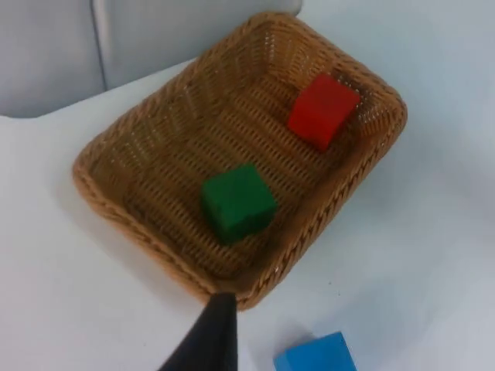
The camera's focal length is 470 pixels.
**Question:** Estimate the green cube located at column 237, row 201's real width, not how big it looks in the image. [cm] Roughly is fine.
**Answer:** approx. 6 cm

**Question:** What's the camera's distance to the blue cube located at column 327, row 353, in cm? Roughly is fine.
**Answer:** approx. 37 cm

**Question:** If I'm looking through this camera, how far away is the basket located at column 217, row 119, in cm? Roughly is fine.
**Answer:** approx. 50 cm

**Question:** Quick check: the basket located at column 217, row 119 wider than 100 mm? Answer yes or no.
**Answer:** yes

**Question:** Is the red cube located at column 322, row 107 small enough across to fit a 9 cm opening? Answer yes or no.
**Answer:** yes

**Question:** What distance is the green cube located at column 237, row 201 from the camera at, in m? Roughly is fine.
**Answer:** approx. 0.40 m

